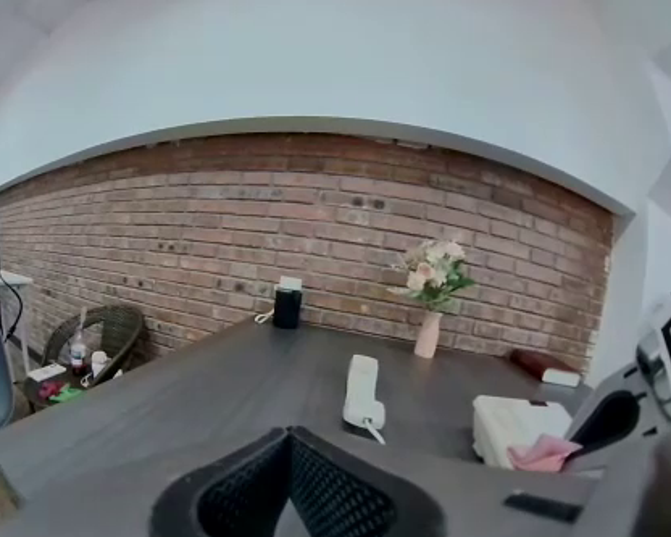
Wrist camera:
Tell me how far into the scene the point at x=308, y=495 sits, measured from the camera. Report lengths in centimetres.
7.3 centimeters

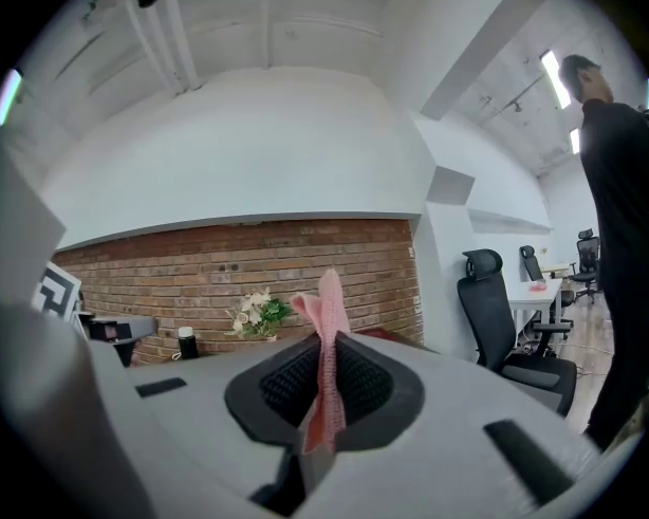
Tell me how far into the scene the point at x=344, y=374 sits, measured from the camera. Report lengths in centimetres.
8.9 centimeters

